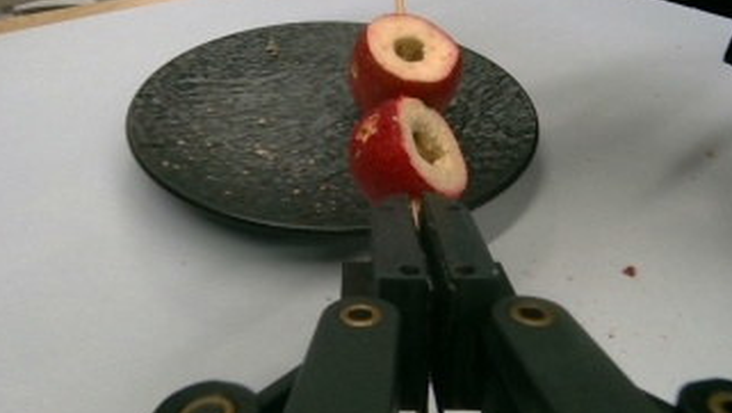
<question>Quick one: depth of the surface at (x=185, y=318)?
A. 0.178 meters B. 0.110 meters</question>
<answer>A</answer>
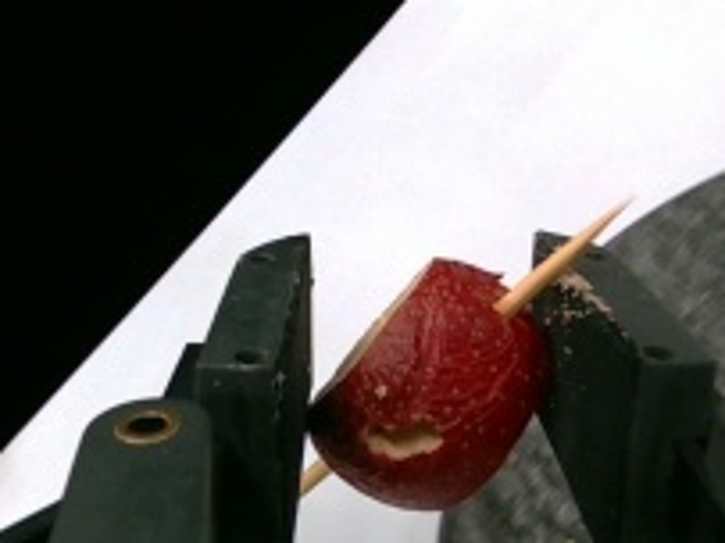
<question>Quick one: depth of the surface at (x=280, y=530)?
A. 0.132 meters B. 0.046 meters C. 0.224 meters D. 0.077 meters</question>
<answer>D</answer>
